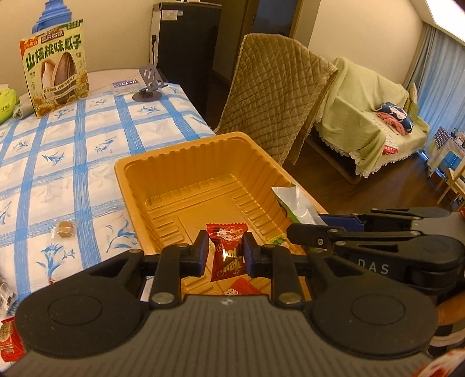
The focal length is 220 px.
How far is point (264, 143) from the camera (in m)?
0.87
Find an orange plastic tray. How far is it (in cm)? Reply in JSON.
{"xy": [174, 165], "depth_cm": 31.0}
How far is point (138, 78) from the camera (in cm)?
66.4
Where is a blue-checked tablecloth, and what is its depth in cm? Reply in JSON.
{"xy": [58, 162], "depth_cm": 32.8}
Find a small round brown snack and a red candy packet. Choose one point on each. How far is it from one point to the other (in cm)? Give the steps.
Small round brown snack: at (65, 228), depth: about 23.5 cm
Red candy packet: at (228, 249), depth: about 13.8 cm
Offset in the image plane: about 22.5 cm
Depth offset = 23.5 - 13.8 = 9.7 cm
Straight-line distance = sqrt(offset in the image plane^2 + depth offset^2) = sqrt(22.5^2 + 9.7^2) = 24.5 cm
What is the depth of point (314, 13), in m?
1.31
